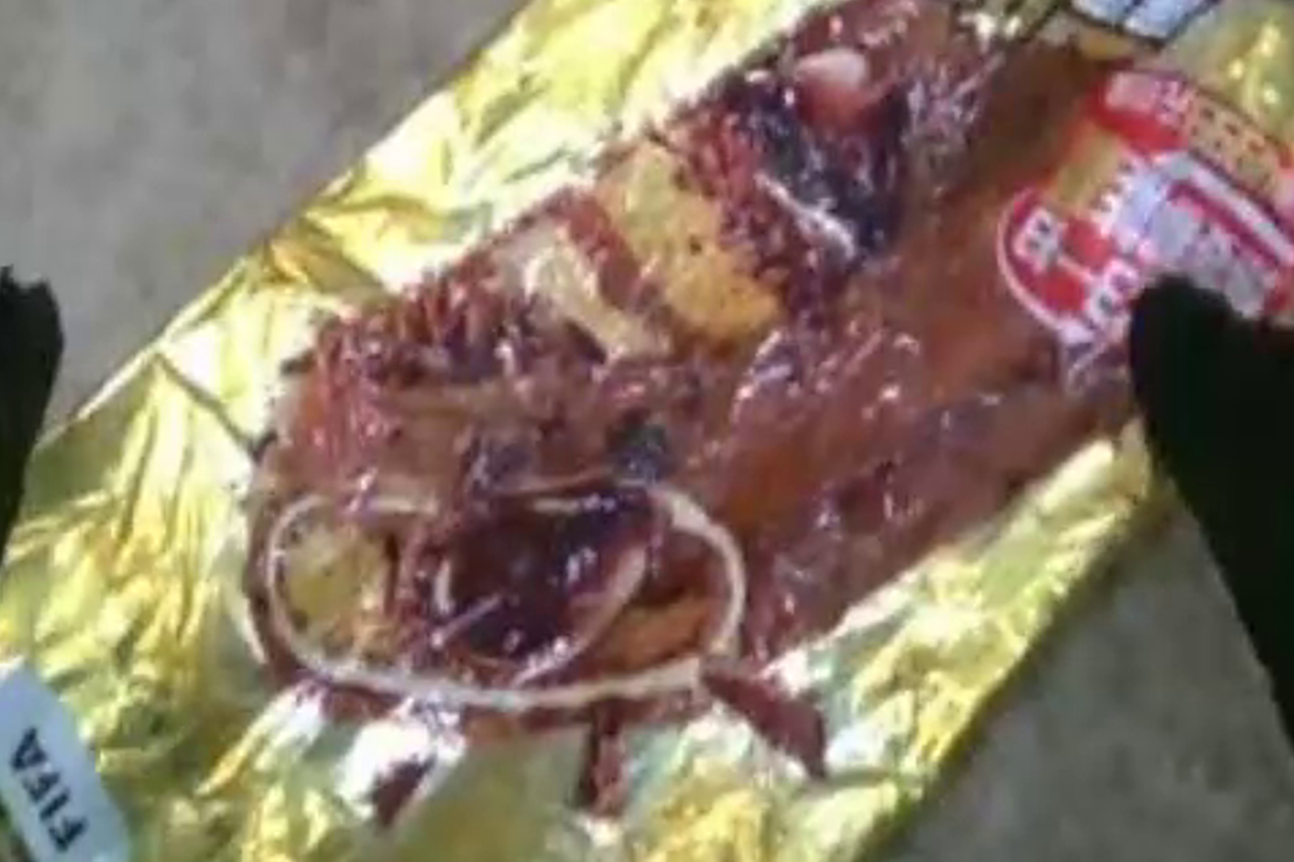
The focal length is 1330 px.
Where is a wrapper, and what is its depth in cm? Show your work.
Position in the image: (496, 613)
Edges: (284, 228), (938, 777)
Span in the image = sqrt((938 - 284)^2 + (777 - 228)^2) = 854 px
True span ≈ 8.5 cm
Distance from the camera = focal length * true span / span in the image = 1330 * 8.5 / 854 = 13.2 cm
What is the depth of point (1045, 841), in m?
0.120
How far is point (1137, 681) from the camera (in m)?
0.123
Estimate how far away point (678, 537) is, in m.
0.131
